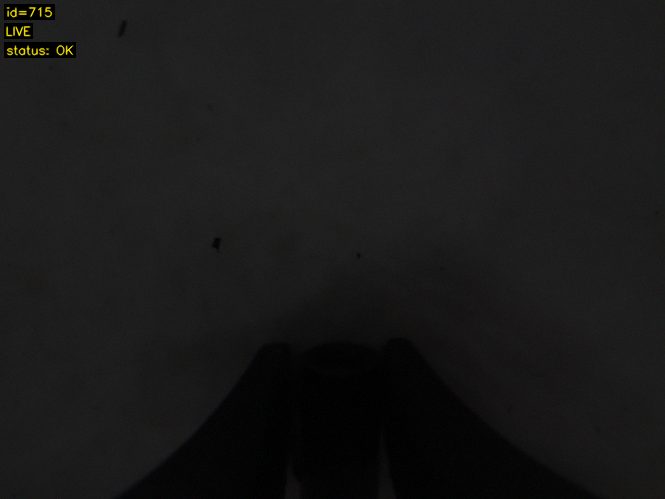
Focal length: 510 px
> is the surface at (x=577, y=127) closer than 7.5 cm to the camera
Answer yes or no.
No.
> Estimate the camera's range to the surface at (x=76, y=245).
11.4 cm.
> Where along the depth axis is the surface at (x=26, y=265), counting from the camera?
11.5 cm.
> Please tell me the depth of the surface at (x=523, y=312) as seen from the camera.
11.5 cm.
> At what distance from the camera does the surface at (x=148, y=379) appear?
11.9 cm.
